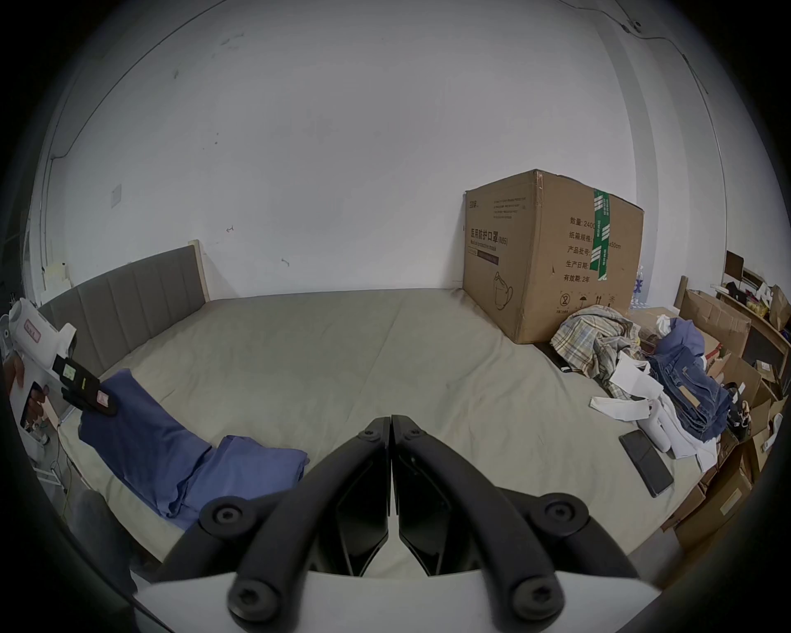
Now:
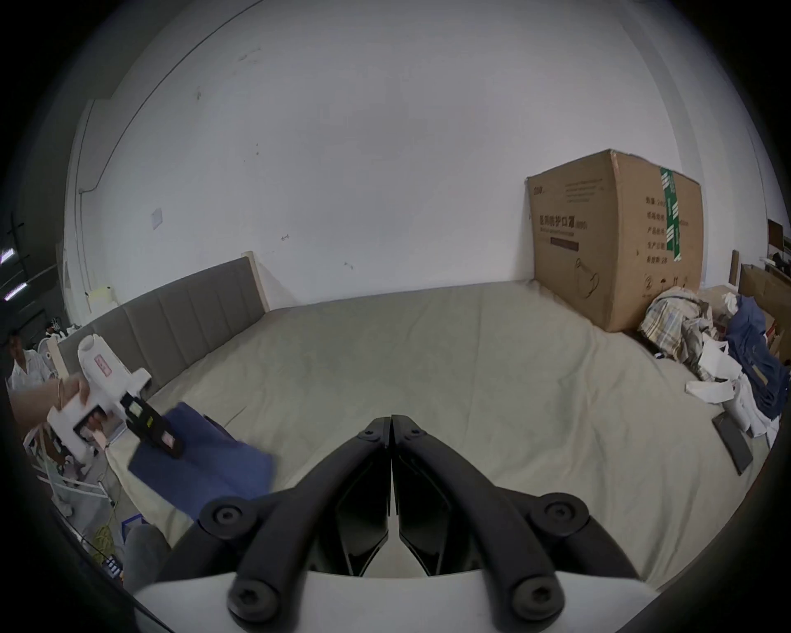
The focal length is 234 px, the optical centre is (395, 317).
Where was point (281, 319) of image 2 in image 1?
[218, 309]
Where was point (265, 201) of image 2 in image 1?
[216, 192]
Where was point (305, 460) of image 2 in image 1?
[215, 434]
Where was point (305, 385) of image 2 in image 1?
[226, 372]
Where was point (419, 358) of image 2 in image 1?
[326, 354]
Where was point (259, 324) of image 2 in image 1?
[198, 314]
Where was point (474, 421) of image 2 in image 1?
[357, 412]
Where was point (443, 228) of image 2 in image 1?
[376, 234]
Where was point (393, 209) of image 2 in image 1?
[332, 211]
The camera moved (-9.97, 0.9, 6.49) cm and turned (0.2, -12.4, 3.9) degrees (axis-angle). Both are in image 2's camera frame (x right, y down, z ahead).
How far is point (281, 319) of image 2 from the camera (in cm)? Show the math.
Match in image 1: (218, 309)
Lens distortion: too large to triangulate
Depth ≈ 107.0 cm
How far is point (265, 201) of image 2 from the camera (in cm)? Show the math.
Match in image 1: (216, 192)
Lens distortion: too large to triangulate
Depth ≈ 106.6 cm
